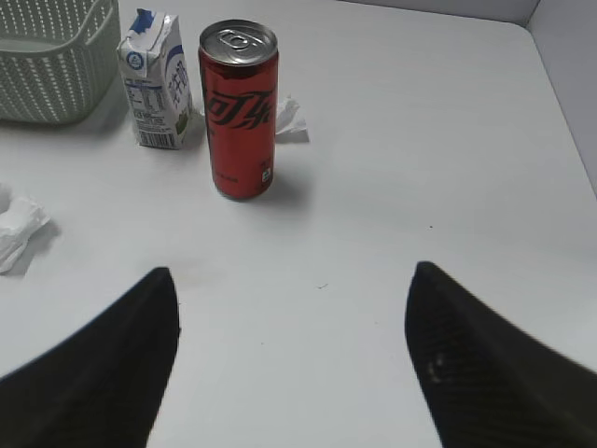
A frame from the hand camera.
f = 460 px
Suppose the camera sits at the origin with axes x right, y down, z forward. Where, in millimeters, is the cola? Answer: (-43, -70, 328)
